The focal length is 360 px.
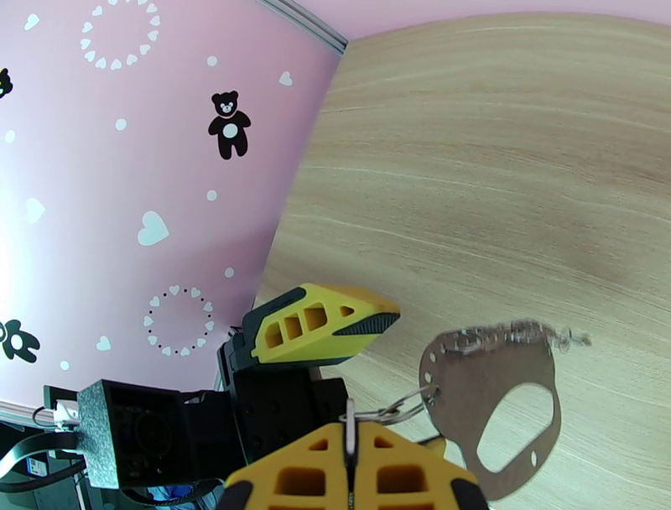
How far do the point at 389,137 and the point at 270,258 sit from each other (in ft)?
1.13

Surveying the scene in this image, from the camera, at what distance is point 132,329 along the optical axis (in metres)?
0.63

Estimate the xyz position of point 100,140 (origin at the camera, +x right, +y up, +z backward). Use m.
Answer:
(-0.470, 0.235, -0.506)

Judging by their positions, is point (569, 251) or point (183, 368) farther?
point (183, 368)

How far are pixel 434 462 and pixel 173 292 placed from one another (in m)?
0.72

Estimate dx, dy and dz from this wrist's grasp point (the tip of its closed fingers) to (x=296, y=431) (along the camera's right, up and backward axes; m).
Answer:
(-0.028, -0.035, -0.071)

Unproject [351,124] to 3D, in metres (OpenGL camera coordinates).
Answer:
(0.009, 0.263, -0.632)

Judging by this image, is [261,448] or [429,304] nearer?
[261,448]

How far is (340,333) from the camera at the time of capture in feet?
0.43

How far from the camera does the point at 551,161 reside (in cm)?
35.9

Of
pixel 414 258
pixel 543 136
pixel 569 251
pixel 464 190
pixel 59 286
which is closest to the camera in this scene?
pixel 569 251

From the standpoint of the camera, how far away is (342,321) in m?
0.13

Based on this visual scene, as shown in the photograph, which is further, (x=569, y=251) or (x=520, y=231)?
(x=520, y=231)

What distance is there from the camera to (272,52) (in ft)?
2.23

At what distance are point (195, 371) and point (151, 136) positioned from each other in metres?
0.53

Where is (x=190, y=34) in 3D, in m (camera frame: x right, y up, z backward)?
(-0.327, 0.479, -0.554)

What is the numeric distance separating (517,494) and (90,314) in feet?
2.57

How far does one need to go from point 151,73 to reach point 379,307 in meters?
0.69

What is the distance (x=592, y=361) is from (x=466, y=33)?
0.54m

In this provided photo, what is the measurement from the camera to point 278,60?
695 mm

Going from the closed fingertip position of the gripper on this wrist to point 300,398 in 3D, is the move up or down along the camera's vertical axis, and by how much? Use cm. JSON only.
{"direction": "down", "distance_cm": 2.0}

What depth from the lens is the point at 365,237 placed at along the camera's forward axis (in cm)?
54.7

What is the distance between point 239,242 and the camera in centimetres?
75.6

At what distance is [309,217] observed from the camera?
0.66 metres

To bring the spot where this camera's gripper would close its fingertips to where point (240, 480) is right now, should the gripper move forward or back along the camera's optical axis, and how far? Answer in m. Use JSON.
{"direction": "back", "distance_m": 0.028}

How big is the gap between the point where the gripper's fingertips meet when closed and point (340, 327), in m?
0.05

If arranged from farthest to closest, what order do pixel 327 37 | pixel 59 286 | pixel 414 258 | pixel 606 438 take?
pixel 327 37 → pixel 59 286 → pixel 414 258 → pixel 606 438
